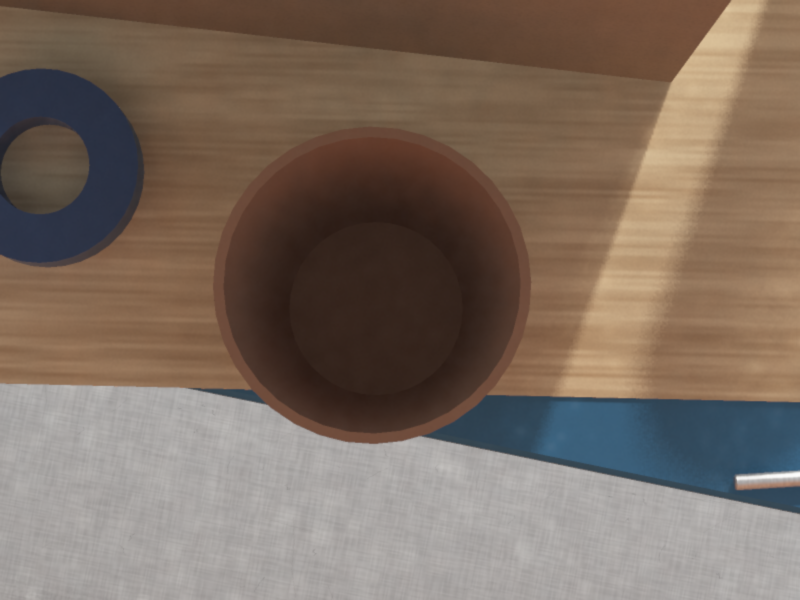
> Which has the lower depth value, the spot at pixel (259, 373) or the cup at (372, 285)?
the spot at pixel (259, 373)
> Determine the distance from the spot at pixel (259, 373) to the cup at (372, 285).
11.1 cm
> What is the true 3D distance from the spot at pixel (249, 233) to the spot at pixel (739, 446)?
19.4 cm
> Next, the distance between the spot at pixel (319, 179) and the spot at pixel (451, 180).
4.2 cm
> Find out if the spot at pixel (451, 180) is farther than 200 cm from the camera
no
